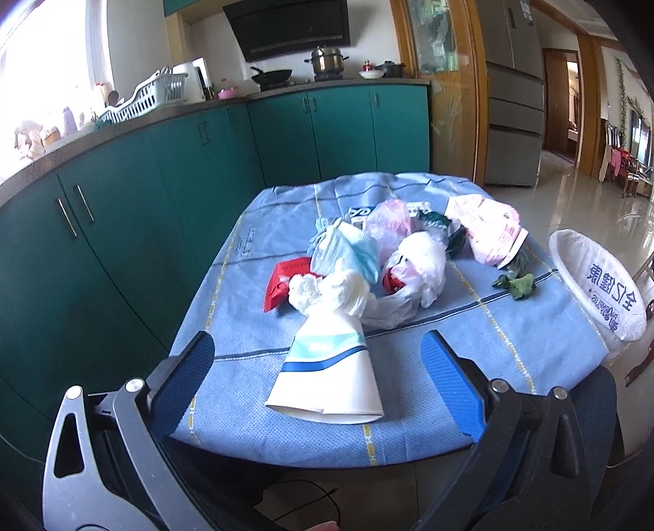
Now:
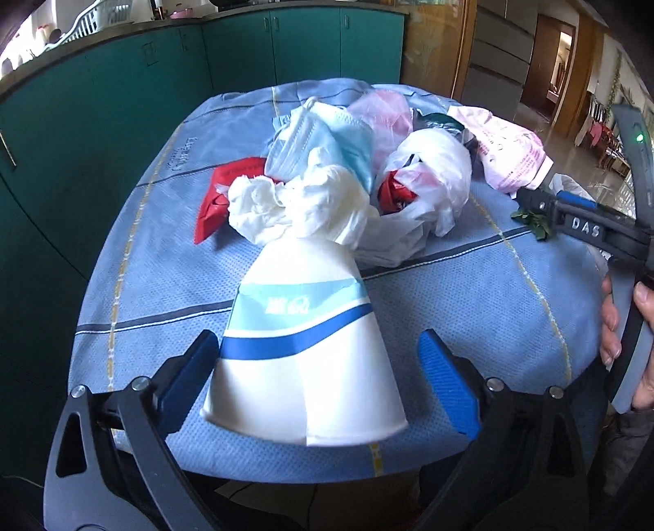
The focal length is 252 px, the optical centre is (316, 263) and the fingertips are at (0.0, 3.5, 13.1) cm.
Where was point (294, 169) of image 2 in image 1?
[328, 269]
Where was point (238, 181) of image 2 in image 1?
[295, 278]
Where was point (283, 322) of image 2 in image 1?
[317, 354]
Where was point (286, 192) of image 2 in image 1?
[322, 286]
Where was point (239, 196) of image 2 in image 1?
[296, 286]
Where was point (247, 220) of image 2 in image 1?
[300, 300]
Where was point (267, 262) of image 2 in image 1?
[311, 324]
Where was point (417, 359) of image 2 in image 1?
[401, 384]
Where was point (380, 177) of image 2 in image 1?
[384, 270]
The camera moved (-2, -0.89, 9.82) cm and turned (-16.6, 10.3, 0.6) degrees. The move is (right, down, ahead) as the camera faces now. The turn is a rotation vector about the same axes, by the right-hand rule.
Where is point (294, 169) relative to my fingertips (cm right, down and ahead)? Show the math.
Match in image 1: (328, 269)
Lens distortion: too large to triangulate
Depth by eye ≈ 14.5 cm
Right of the camera ≈ -1.4 cm
Down from the camera ≈ -5.7 cm
Offset = (right, down, depth) - fingertips = (-1.4, -5.7, 14.5) - (0.0, 3.5, 13.1) = (-1.4, -9.2, 1.4) cm
Is that point where the fingertips would close? no
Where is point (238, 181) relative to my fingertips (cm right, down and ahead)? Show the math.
Match in image 1: (295, 278)
Lens distortion: too large to triangulate
Depth by eye ≈ 12.5 cm
Right of the camera ≈ -4.2 cm
Down from the camera ≈ -4.3 cm
Offset = (right, down, depth) - fingertips = (-4.2, -4.3, 12.5) - (0.0, 3.5, 13.1) = (-4.2, -7.8, -0.6) cm
Is that point where the fingertips would close? no
